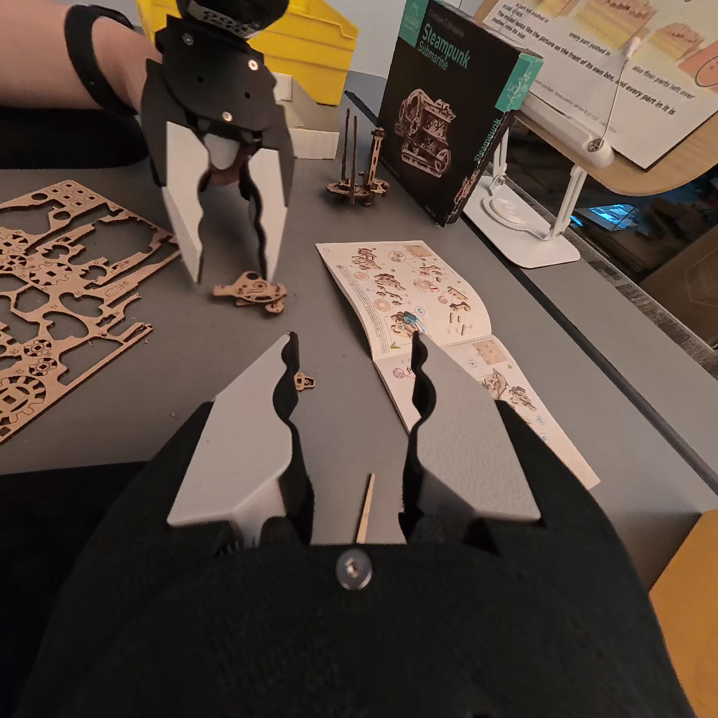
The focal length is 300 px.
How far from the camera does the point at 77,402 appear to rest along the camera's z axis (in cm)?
17.7

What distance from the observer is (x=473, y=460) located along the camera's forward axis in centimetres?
7.3

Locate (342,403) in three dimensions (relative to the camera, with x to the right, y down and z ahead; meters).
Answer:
(-0.012, 0.033, 0.224)

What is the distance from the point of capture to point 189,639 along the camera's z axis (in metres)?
0.043

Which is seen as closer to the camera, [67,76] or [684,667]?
[684,667]

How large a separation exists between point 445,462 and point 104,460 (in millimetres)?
188

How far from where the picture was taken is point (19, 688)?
0.347 ft

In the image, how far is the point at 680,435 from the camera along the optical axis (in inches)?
11.87

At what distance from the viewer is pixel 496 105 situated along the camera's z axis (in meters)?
0.300

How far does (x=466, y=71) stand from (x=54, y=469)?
1.545 feet

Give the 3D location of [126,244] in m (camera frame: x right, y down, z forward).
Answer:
(-0.193, -0.096, 0.251)

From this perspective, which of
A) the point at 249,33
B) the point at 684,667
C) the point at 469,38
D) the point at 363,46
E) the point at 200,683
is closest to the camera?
the point at 200,683

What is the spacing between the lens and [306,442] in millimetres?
201

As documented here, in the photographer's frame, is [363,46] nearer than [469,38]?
No

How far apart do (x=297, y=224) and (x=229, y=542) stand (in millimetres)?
327

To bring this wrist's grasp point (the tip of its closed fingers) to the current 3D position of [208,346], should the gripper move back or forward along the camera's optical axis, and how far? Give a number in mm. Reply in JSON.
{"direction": "forward", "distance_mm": 67}

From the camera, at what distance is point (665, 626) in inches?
6.56

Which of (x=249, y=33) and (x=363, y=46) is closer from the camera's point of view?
(x=249, y=33)

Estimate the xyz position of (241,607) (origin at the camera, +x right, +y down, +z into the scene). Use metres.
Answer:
(-0.018, 0.038, 0.046)

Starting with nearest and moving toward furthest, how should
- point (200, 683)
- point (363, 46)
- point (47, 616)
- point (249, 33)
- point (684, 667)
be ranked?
point (200, 683) < point (47, 616) < point (684, 667) < point (249, 33) < point (363, 46)

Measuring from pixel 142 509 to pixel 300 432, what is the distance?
5.57 inches

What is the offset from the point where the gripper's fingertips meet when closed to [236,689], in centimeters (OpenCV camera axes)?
(-1.4, 5.6, -11.4)

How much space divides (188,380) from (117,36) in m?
0.263

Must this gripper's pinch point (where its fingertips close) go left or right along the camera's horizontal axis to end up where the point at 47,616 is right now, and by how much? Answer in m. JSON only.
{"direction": "left", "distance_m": 0.119}

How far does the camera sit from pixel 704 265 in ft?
6.013

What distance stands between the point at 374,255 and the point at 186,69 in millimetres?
198

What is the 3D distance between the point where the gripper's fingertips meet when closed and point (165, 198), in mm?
170
